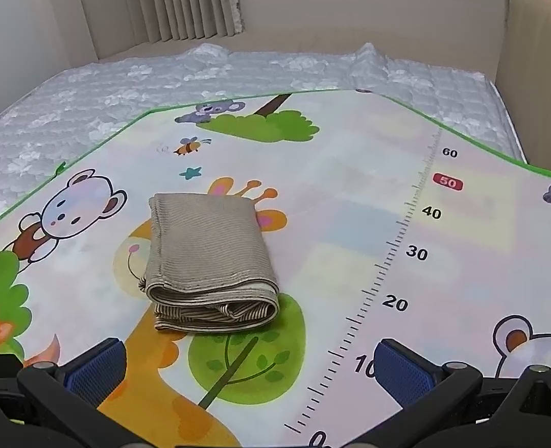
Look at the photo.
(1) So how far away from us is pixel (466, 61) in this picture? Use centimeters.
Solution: The camera is 158.1 cm from pixel (466, 61).
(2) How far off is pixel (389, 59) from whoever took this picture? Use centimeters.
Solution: Somewhere near 112.7 cm.
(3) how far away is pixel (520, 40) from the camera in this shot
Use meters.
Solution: Close to 0.793 m.
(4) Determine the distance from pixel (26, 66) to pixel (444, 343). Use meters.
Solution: About 1.936 m, straight-line.
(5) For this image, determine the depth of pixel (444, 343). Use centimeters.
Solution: Estimated at 40.5 cm.
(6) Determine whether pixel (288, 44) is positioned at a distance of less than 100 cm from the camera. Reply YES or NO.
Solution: NO
